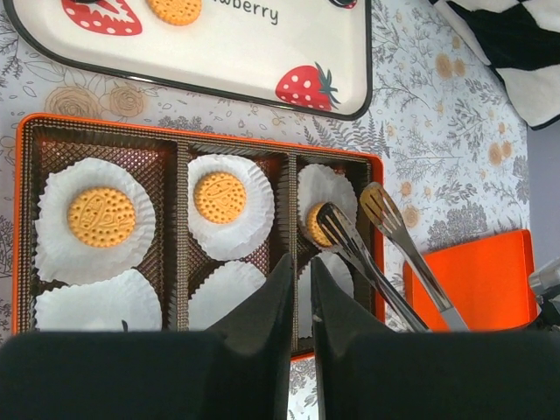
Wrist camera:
Input: How far are you from the white fluted paper cup? Measure from the fingertips. Round it.
Output: 22 centimeters
Input: how far to the glossy white tray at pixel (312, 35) from the fingertips
Round it.
Output: 36 centimeters
Input: In image terms, is the cookies left of the end effector?
Output: yes
Input: After going 21 centimeters forward, am I still short of the cookies?
Output: no
